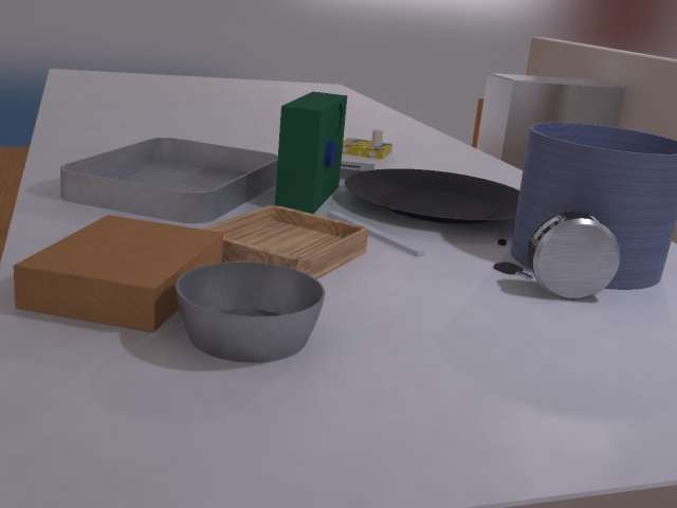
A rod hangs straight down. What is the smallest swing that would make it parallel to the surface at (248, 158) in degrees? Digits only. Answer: 0
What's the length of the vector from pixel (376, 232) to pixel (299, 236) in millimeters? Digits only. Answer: 101
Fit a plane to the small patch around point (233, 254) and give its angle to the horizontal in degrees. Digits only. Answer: 90
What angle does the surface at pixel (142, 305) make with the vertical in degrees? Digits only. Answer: 0
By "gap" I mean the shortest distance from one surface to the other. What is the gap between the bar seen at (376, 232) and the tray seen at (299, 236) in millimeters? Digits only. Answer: 38
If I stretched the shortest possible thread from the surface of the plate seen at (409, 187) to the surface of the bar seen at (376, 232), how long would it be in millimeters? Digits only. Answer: 37
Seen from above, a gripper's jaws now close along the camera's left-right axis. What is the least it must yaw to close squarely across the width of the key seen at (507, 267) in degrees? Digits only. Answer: 39
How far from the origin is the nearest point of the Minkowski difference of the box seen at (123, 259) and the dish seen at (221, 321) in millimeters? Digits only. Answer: 12
